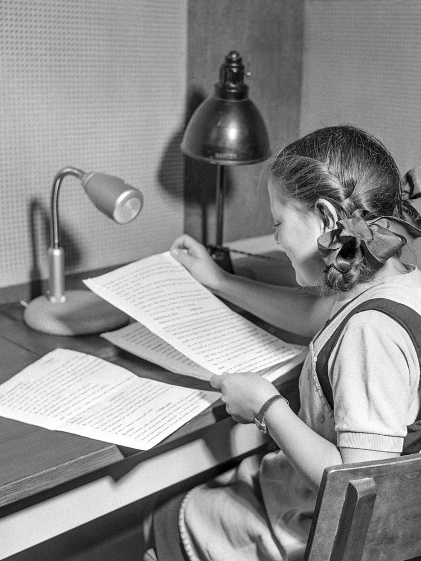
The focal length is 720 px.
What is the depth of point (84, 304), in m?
1.48
